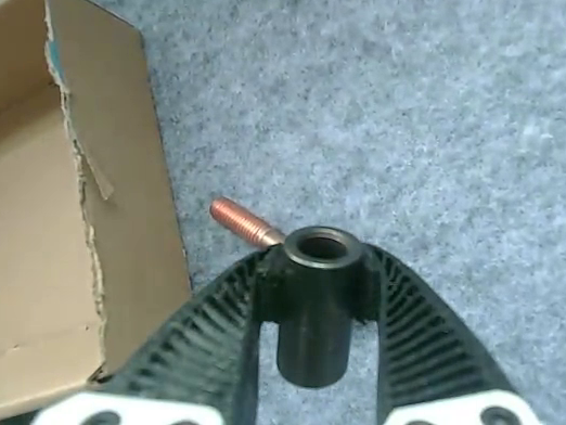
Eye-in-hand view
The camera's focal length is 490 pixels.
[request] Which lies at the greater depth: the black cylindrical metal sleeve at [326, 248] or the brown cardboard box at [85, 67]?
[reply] brown cardboard box
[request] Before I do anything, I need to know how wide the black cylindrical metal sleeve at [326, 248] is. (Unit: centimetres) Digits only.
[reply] 1.6
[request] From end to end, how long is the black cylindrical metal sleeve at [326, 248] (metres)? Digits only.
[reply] 0.039
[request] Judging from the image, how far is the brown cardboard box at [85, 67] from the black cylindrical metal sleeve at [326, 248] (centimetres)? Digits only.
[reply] 13.0
